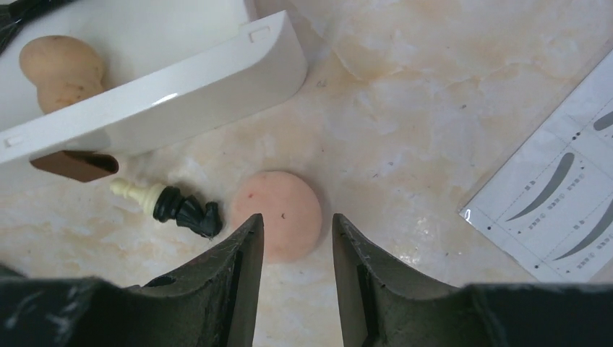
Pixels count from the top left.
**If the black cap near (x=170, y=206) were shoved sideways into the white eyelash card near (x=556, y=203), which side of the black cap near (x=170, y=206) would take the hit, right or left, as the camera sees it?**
right

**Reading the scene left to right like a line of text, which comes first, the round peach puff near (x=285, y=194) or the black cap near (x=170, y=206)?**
the black cap

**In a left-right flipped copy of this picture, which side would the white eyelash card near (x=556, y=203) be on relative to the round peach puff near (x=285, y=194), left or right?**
left

